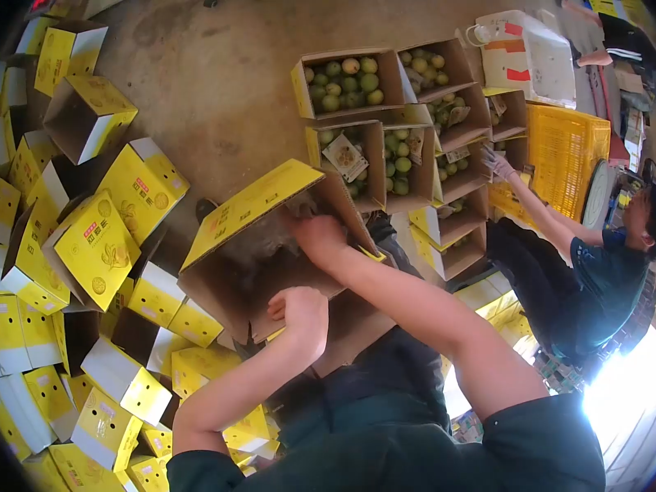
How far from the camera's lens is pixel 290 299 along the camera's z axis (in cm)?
36.1

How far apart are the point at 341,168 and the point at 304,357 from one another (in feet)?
2.00

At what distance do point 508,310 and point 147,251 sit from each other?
2020 mm

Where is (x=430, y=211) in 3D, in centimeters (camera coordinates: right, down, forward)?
(37.7, -12.7, 86.8)

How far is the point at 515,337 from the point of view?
1.27 meters

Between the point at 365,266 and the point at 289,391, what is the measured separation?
0.31 metres

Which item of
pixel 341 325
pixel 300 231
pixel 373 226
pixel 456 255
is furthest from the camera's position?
pixel 456 255

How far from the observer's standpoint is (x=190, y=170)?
2.586 feet

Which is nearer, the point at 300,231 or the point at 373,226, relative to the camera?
the point at 300,231

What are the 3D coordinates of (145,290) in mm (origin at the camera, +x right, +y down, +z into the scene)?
(-644, 158, 702)

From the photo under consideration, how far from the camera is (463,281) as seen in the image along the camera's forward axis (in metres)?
1.27

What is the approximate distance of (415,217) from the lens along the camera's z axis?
41.17 inches

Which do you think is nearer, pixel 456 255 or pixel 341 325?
pixel 341 325

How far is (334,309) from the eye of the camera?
67.4cm

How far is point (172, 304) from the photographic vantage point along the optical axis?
764mm

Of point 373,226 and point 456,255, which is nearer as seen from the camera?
point 373,226

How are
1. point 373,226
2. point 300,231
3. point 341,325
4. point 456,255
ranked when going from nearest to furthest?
point 300,231
point 341,325
point 373,226
point 456,255

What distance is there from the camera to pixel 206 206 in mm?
878

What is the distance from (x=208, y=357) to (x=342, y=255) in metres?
0.73

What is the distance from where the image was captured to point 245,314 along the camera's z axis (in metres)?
0.47

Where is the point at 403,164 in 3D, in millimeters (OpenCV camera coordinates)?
(265, -289, 826)

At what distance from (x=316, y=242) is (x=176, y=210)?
710mm

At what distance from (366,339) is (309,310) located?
26.3 cm
